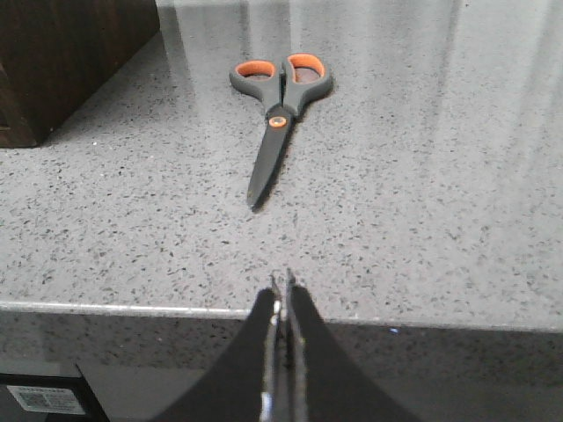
### Depth reading at the spot at pixel (x=537, y=262)? Answer in a sentence.
The spot at pixel (x=537, y=262) has a depth from the camera of 7.2 inches.

### what's the real distance the spot at pixel (x=24, y=191) to the spot at pixel (x=332, y=192)
Answer in a sentence.
Going straight from the spot at pixel (x=24, y=191) to the spot at pixel (x=332, y=192) covers 6.7 inches.

### Give the depth of the spot at pixel (x=485, y=103) relative to the camera. Answer in a sentence.
The depth of the spot at pixel (x=485, y=103) is 11.8 inches.

### Tell me which of the spot at pixel (x=24, y=191) and the spot at pixel (x=289, y=59) sits nearer to the lens. Answer in a sentence.
Weighing the spot at pixel (x=24, y=191) against the spot at pixel (x=289, y=59) for camera distance, the nearer is the spot at pixel (x=24, y=191).

### I want the one farther from the camera, the spot at pixel (x=332, y=192) or the spot at pixel (x=13, y=276). Answer in a sentence.
From the camera's viewpoint, the farther of the spot at pixel (x=332, y=192) and the spot at pixel (x=13, y=276) is the spot at pixel (x=332, y=192).

### Compute the norm of the vector from the spot at pixel (x=485, y=103) to the spot at pixel (x=289, y=59). Answer in a sentence.
A string stretched from the spot at pixel (x=485, y=103) to the spot at pixel (x=289, y=59) would measure 6.1 inches.

